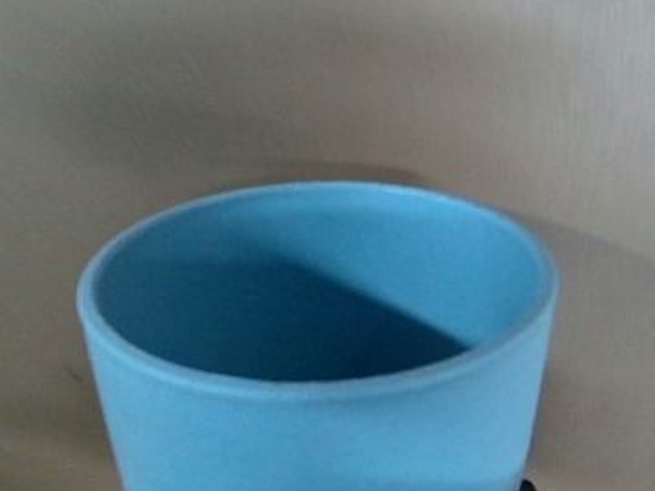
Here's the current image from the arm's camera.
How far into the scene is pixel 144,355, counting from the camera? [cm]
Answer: 10.0
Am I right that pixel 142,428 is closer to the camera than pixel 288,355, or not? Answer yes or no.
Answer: Yes.
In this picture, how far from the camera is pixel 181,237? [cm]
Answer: 14.3
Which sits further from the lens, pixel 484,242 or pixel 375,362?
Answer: pixel 375,362
